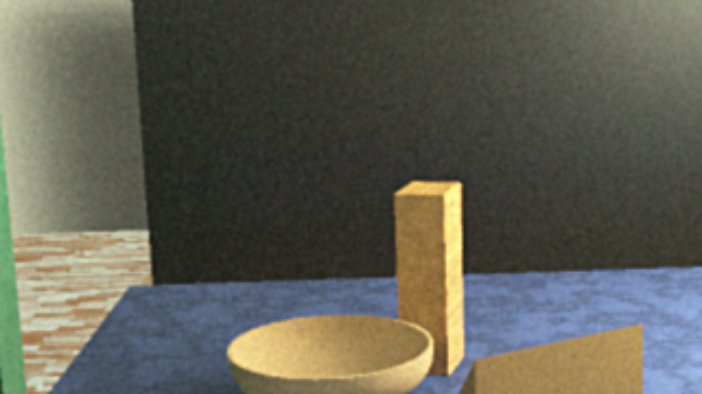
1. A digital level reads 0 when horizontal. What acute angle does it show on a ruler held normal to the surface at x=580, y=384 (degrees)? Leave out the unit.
0
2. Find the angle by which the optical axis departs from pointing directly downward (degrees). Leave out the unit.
79
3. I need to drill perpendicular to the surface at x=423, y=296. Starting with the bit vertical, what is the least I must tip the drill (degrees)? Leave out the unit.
90
